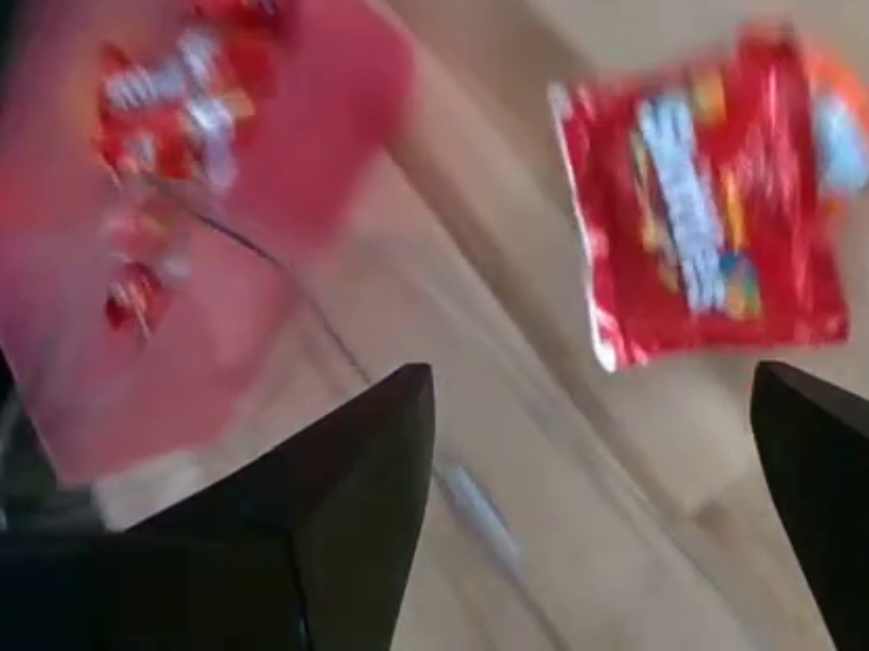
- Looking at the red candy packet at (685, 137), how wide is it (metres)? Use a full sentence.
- The width across the red candy packet at (685, 137) works out to 0.07 m.
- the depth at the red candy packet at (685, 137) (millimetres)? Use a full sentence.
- From the lens, the red candy packet at (685, 137) is about 187 mm away.
